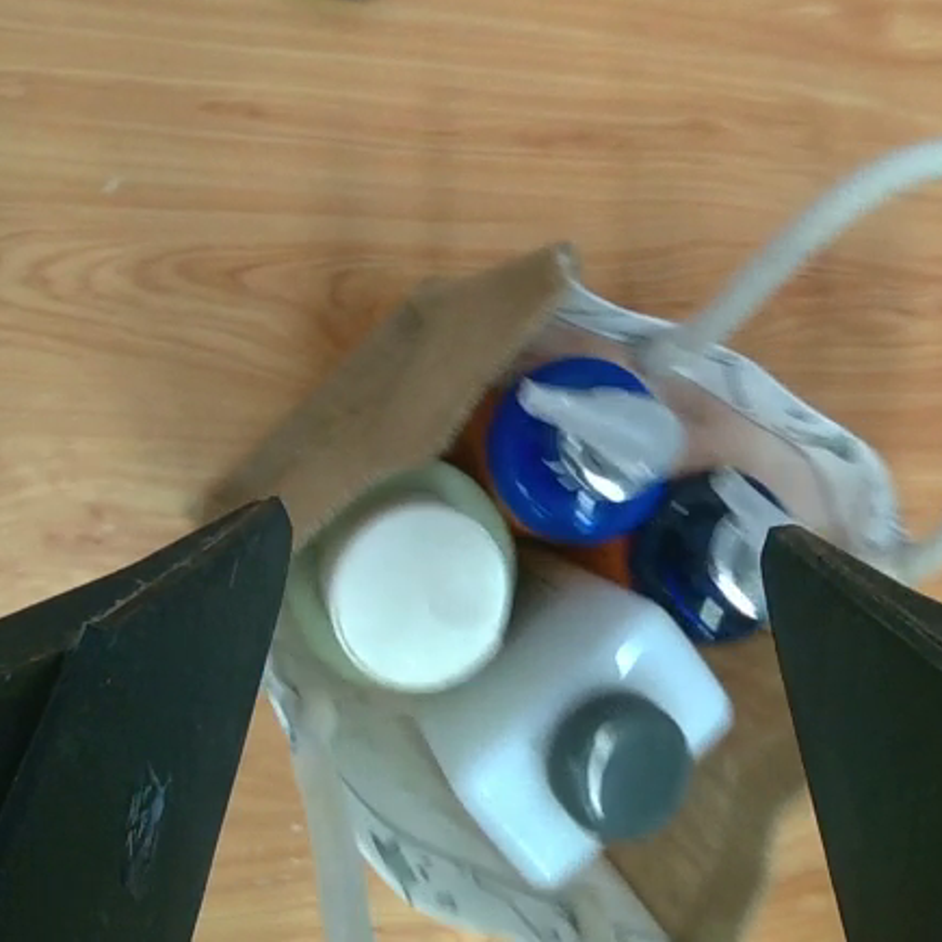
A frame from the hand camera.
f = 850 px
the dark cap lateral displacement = 0.023 metres to the right
